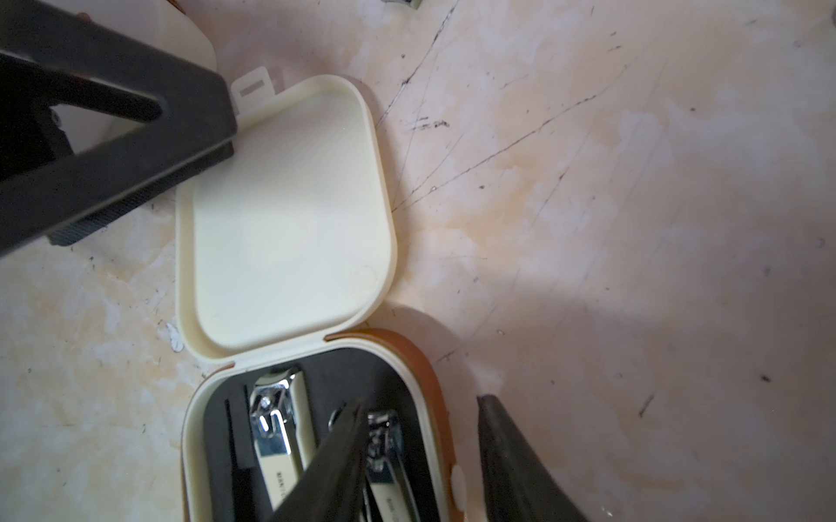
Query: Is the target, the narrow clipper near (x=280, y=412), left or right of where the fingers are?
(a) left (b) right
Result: (a) left
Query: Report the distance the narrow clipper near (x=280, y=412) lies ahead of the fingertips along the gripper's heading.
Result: 0.6 inches
